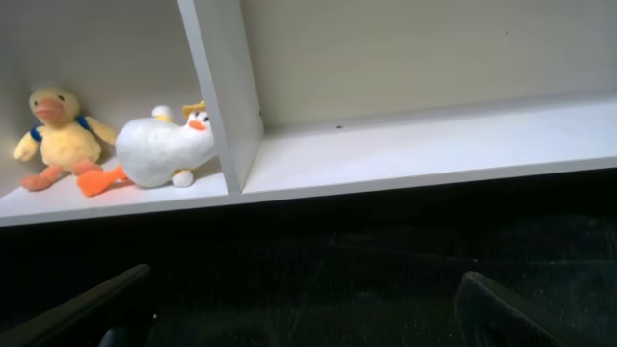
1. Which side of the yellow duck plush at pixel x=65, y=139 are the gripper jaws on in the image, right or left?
right
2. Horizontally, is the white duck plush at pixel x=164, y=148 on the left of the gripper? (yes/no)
yes
